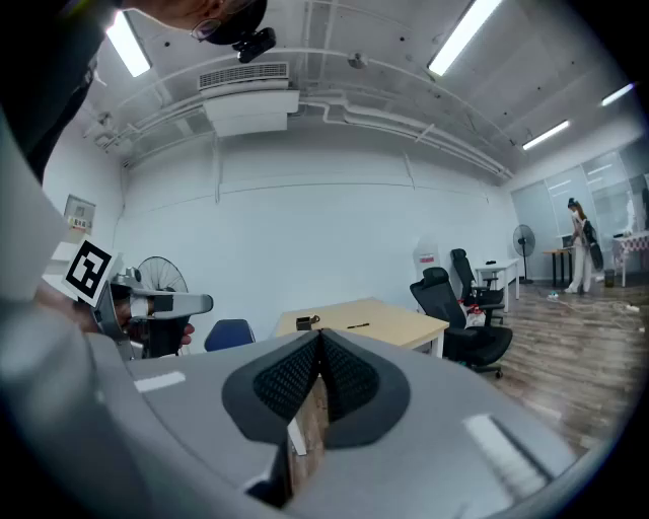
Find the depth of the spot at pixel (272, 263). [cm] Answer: 156.9
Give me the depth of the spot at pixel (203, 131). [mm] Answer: 1419
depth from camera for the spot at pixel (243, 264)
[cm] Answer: 151.8
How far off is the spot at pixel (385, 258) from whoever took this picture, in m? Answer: 1.786
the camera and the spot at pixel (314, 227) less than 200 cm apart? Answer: Yep.
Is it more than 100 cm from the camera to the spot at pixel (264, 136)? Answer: Yep.
